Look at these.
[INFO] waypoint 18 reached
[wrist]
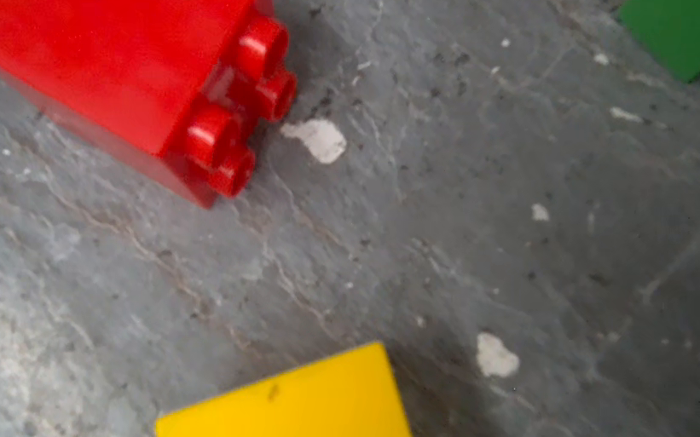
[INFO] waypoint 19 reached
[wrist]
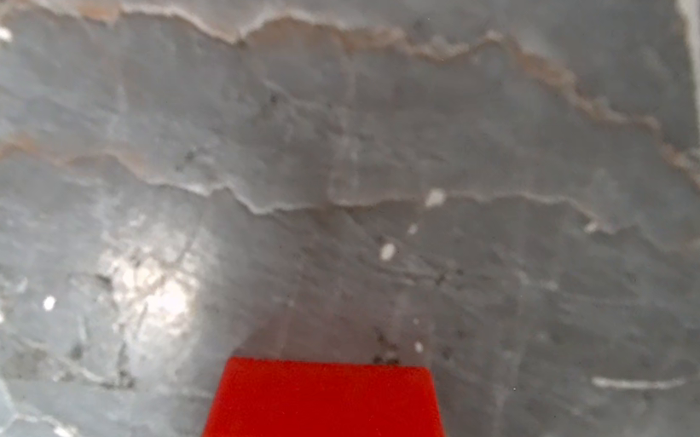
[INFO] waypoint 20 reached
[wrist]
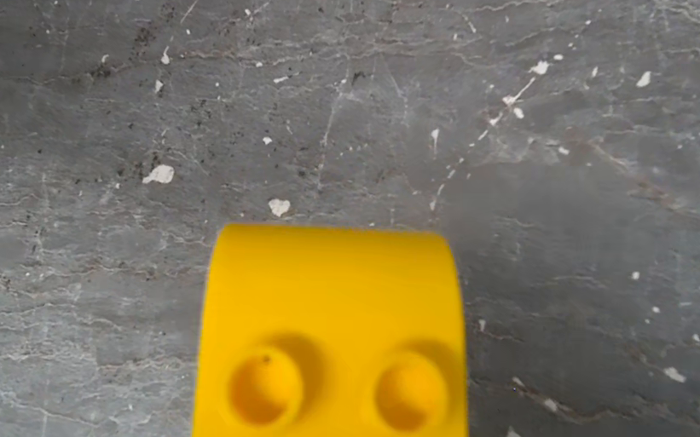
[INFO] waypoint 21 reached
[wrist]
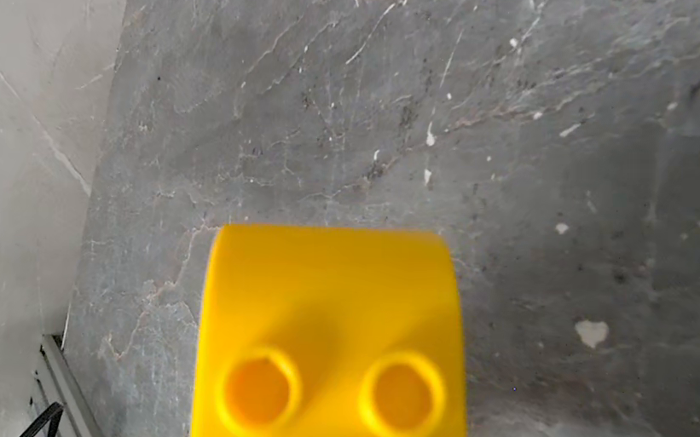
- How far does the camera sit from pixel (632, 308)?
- Depth: 14.2 cm.
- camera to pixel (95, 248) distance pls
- It's roughly 52.1 cm from the lens.
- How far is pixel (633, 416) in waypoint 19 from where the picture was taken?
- 9.0 cm, roughly.
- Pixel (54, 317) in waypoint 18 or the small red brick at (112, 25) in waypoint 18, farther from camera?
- Looks like pixel (54, 317) in waypoint 18.
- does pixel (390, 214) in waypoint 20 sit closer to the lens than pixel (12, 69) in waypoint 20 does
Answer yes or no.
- Yes
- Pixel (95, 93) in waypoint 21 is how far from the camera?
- 63.7 cm.
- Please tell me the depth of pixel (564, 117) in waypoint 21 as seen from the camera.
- Roughly 16.5 cm from the viewpoint.
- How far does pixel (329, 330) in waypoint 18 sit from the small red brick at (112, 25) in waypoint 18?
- The distance is about 6.1 cm.
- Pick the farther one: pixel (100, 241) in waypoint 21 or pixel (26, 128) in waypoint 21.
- Pixel (26, 128) in waypoint 21 is more distant.
